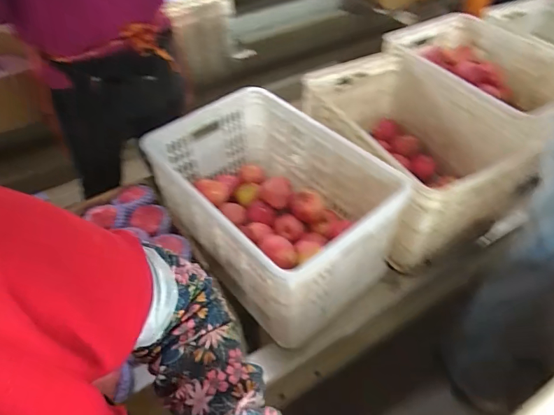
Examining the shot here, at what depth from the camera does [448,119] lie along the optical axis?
1.17 m

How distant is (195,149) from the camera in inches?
41.46

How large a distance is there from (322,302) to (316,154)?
1.212 feet

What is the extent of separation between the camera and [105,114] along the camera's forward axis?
3.451 ft

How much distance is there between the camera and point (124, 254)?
309 mm

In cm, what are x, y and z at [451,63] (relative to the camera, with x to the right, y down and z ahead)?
(56.3, -46.4, 129.3)

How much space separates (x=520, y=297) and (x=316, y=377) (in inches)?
20.83

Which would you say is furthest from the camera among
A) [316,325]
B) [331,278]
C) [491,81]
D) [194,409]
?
[491,81]

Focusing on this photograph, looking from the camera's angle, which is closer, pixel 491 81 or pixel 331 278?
pixel 331 278

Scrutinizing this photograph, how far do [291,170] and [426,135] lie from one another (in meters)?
0.44

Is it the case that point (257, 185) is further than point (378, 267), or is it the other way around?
point (257, 185)

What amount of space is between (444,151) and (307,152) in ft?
1.53

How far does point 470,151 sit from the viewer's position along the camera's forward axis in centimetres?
116.5

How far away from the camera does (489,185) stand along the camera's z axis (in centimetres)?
86.8

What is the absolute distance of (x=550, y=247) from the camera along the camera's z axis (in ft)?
2.53

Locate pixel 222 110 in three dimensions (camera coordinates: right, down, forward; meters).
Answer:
(-0.141, -0.254, 1.041)

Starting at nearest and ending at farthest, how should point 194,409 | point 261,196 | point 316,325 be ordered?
1. point 194,409
2. point 316,325
3. point 261,196

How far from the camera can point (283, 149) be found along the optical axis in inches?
44.19

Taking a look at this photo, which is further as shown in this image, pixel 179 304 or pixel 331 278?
pixel 331 278

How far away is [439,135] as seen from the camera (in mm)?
1212

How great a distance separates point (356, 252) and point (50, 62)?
79.9cm

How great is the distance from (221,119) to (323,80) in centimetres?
33.4

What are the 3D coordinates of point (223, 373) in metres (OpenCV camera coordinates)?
(-0.043, 0.135, 0.325)
